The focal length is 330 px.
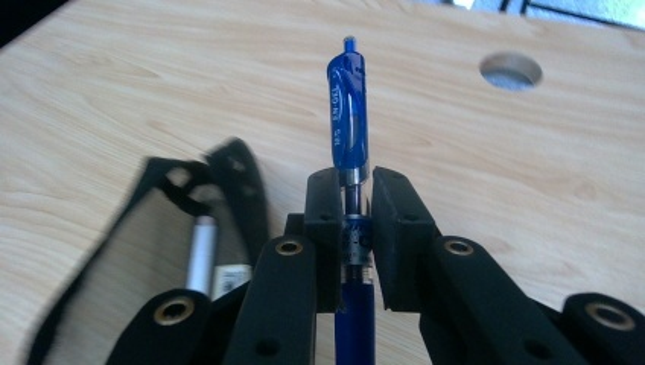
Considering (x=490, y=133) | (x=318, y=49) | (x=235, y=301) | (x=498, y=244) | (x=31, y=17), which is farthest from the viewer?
(x=31, y=17)

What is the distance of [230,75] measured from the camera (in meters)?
0.325

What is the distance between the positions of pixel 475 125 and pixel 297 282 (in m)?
0.241

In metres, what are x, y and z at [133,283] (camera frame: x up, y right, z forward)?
(-0.068, -0.126, 0.219)

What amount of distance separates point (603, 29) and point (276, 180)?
32.5 cm

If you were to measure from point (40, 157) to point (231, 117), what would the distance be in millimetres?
176

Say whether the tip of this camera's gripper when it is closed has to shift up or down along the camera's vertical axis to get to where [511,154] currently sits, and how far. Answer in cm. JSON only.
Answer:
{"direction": "up", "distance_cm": 2.7}

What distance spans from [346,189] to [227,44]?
31.3 cm

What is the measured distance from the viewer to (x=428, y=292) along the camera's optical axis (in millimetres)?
73

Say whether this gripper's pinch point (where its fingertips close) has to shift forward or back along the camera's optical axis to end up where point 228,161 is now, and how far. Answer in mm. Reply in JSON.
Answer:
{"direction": "forward", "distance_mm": 72}

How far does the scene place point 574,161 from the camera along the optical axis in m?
0.231

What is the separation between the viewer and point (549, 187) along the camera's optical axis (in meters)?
0.223

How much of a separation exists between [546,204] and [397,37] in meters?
0.206

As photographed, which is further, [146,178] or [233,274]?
[233,274]

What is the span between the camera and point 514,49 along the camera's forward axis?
299 millimetres

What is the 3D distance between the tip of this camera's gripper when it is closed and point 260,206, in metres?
0.081

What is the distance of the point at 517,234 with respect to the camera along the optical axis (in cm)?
20.8

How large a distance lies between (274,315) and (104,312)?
214 mm

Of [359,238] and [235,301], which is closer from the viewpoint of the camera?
[235,301]

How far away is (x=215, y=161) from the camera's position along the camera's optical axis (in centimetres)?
18.2

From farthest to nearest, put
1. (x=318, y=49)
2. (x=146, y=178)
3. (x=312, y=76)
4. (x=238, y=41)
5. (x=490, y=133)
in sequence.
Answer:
(x=238, y=41) > (x=318, y=49) > (x=312, y=76) > (x=490, y=133) > (x=146, y=178)

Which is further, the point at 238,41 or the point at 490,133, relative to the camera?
the point at 238,41

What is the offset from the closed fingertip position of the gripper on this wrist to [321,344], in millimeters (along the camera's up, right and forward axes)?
(-86, -9, 75)

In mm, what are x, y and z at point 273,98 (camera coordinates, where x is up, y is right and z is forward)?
(76, -44, 301)

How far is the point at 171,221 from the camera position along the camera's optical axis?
242mm

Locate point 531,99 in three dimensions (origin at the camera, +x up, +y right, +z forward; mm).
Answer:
(67, 170, 266)

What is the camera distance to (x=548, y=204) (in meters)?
0.217
